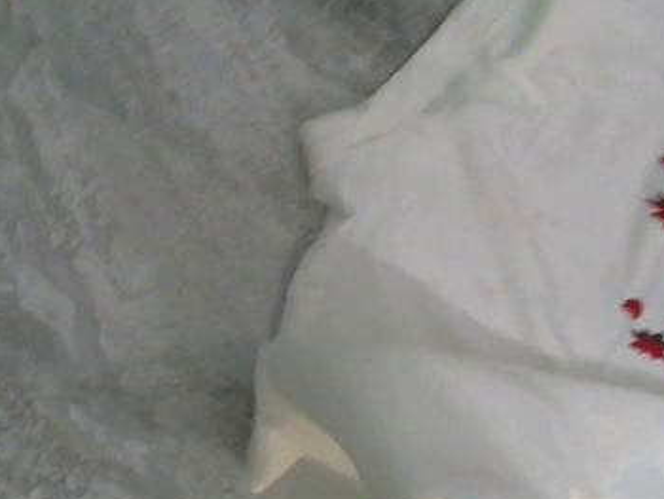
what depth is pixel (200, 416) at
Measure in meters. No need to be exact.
Somewhere near 0.27 meters.

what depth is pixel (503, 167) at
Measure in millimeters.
330 millimeters.

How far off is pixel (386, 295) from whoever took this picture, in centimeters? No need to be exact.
30 centimeters or so.

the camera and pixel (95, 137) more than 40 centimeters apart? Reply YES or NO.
NO

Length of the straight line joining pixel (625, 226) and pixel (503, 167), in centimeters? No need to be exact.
Approximately 7 centimeters.

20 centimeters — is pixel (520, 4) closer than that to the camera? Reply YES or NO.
NO

